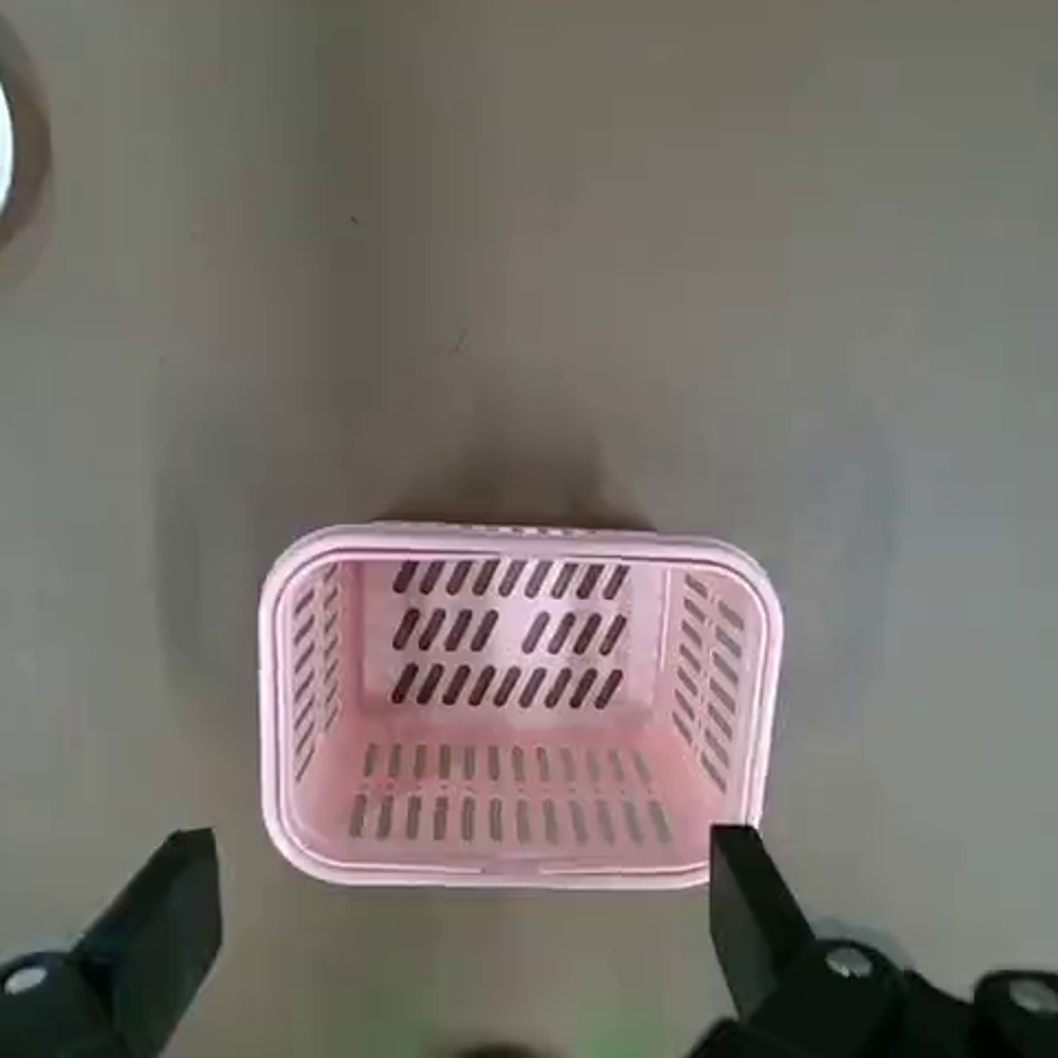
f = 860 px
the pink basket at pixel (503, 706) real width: 11 inches.
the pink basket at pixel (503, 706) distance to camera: 24 inches.
